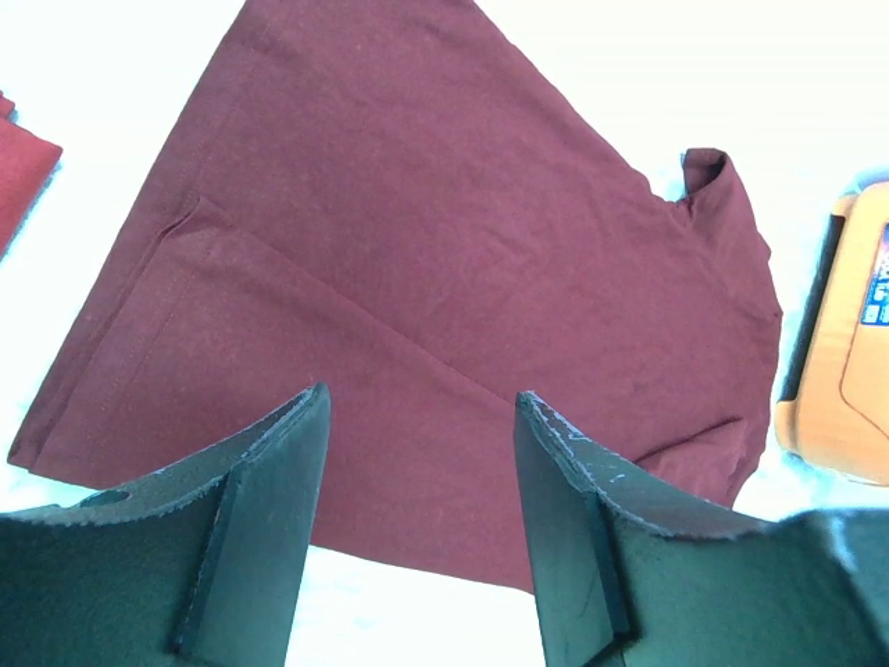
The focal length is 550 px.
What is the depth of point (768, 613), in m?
0.04
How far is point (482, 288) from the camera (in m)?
0.36
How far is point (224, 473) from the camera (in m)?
0.09
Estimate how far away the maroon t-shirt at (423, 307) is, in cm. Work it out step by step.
Real size ≈ 34.6 cm
Edges: (360, 557), (495, 27)
Size in the image = sqrt((495 - 360)^2 + (557 - 27)^2) = 547 px
Depth = focal length * real size / size in the image = 550 * 34.6 / 547 = 34.8 cm
